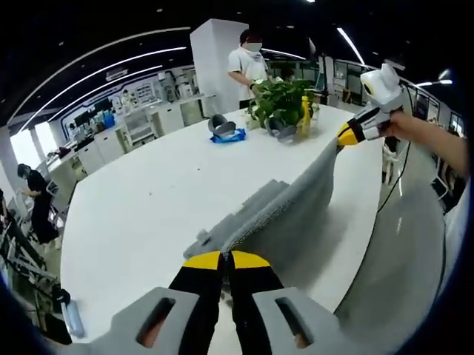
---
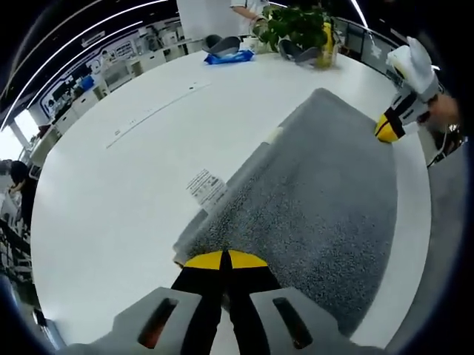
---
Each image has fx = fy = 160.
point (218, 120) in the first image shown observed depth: 80.5 cm
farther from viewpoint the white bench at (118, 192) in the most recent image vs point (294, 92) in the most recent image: point (294, 92) in the most recent image
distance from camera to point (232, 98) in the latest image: 27.2 cm
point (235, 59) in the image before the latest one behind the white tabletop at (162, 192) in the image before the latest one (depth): 80.5 cm
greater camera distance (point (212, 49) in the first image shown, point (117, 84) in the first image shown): point (117, 84) in the first image shown
